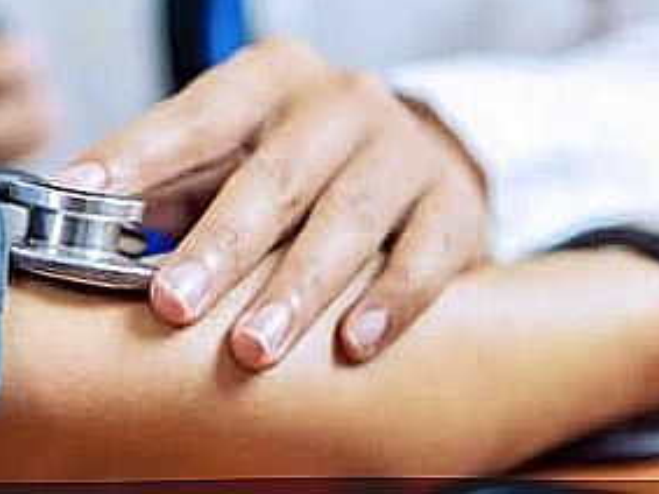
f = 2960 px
The real-world distance between point (36, 318) and the metal disc at (84, 266) is approximately 0.9 inches.
The real-world distance between the stethoscope chest piece at (75, 231) and point (555, 50) is approximately 6.6 inches.
The real-world distance between point (243, 78) and point (485, 80) is approximately 3.0 inches.
